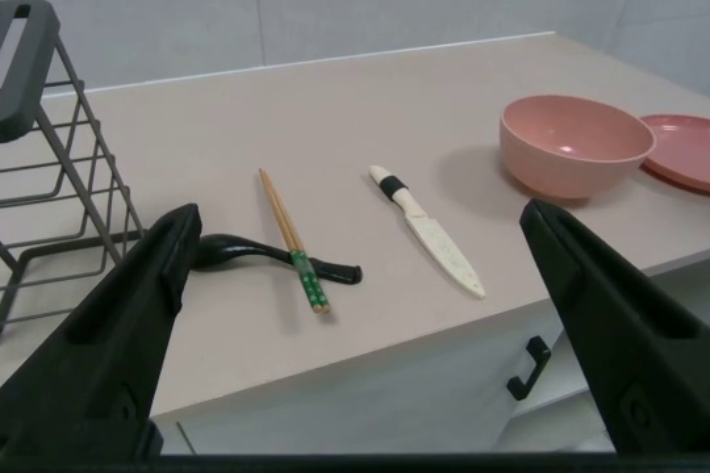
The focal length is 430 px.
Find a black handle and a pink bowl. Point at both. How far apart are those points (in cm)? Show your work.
Black handle: pixel (538, 348), depth ~ 44.8 cm
Pink bowl: pixel (576, 143), depth ~ 50.6 cm
Offset across the image ~ 23.9 cm
Depth offset = 50.6 - 44.8 = 5.8 cm
Total distance = sqrt(offset across the image**2 + depth offset**2) = sqrt(23.9**2 + 5.8**2) = 24.6 cm
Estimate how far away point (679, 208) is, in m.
0.457
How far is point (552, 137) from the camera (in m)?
0.514
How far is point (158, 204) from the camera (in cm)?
46.7
